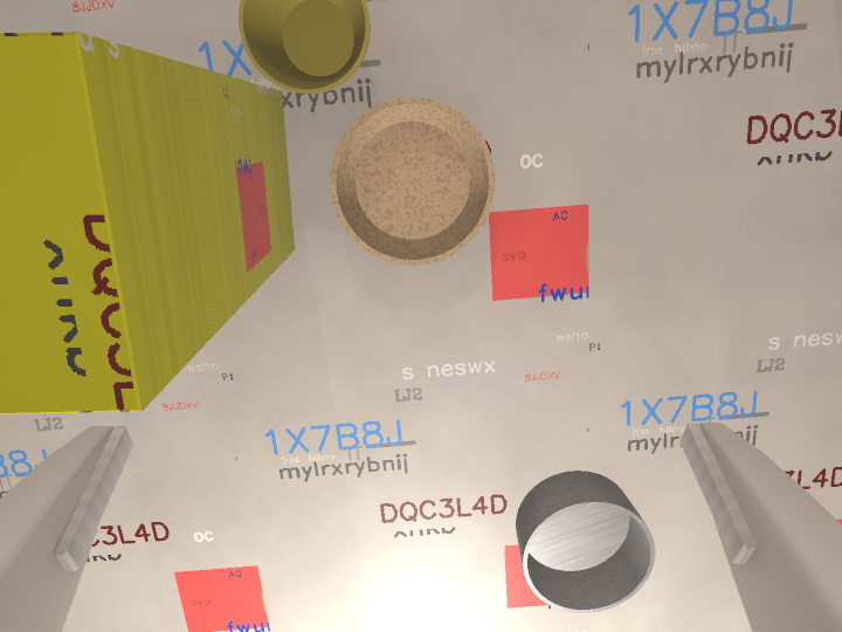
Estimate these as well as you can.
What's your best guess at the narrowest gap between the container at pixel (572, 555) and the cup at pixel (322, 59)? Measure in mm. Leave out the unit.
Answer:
282
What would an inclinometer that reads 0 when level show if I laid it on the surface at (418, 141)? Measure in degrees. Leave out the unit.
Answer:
0
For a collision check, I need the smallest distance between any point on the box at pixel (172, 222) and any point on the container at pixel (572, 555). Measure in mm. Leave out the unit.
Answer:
228
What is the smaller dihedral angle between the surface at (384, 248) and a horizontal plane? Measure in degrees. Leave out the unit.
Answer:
66
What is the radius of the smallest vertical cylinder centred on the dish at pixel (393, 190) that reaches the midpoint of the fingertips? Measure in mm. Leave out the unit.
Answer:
17
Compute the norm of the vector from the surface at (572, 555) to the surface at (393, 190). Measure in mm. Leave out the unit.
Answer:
288
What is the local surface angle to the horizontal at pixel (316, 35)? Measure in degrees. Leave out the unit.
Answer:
0
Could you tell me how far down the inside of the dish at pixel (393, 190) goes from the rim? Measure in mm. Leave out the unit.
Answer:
18
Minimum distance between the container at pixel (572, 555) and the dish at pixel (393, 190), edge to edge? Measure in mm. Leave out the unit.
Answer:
175
